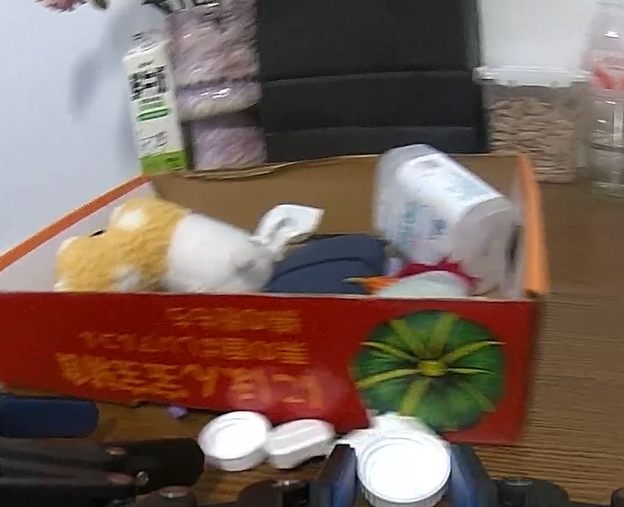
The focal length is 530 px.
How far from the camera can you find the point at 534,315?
0.556ft

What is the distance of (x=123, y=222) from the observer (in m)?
0.321

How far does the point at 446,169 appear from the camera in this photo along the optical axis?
0.301m

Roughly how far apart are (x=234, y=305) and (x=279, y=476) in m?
0.072

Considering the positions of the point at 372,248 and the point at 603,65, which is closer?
the point at 372,248

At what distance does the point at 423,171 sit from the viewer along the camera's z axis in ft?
0.994

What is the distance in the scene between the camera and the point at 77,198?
99.6 centimetres

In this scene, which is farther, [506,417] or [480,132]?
[480,132]

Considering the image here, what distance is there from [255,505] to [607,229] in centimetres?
41.4

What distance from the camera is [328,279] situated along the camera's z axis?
274mm

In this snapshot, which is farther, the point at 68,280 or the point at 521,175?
the point at 521,175

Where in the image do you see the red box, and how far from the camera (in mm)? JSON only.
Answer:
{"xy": [232, 360], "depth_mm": 219}

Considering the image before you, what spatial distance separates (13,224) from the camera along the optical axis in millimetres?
1124

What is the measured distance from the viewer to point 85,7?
0.822m

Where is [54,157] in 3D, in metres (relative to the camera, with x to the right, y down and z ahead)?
(-0.531, -0.209, 0.982)

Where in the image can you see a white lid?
(404,468)

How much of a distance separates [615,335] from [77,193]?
3.247 feet

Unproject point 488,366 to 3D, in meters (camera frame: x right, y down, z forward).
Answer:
(0.064, 0.041, 0.181)

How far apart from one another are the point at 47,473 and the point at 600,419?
8.48 inches
